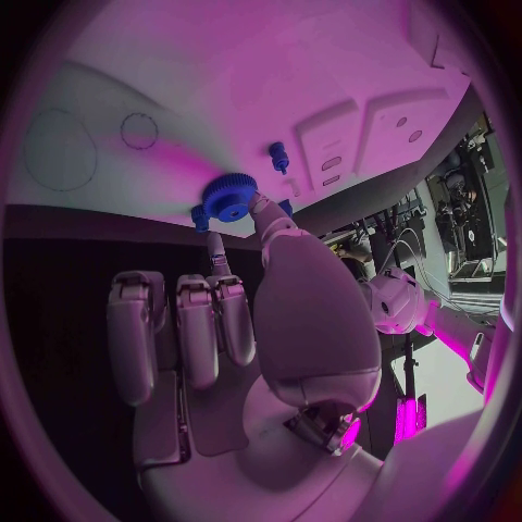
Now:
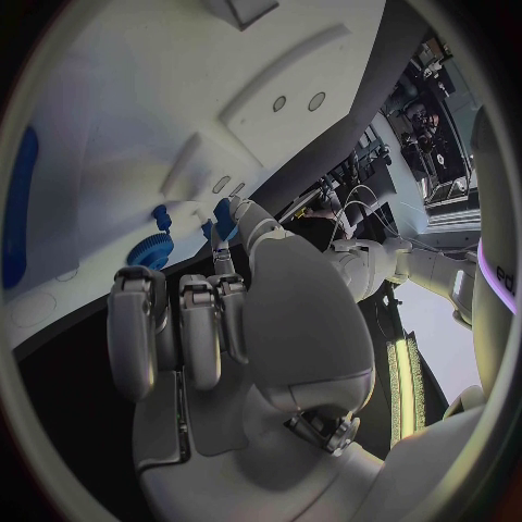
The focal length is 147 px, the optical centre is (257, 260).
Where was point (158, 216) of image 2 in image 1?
[279, 151]
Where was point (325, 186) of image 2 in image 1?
[360, 230]
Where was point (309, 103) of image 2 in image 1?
[411, 135]
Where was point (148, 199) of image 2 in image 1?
[285, 124]
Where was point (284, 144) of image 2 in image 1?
[379, 160]
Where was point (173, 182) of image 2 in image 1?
[318, 125]
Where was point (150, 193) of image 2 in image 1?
[292, 119]
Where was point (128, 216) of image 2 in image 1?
[258, 125]
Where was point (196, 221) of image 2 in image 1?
[281, 193]
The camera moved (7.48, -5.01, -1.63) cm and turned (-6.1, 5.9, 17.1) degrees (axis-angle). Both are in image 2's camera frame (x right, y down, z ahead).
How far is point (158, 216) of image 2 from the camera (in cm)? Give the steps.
Same point in image 1: (279, 151)
Lens distortion: too large to triangulate
Depth by eye: about 11.5 cm
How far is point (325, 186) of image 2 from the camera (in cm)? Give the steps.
Same point in image 1: (360, 230)
Lens distortion: too large to triangulate
Depth by eye: about 123.0 cm
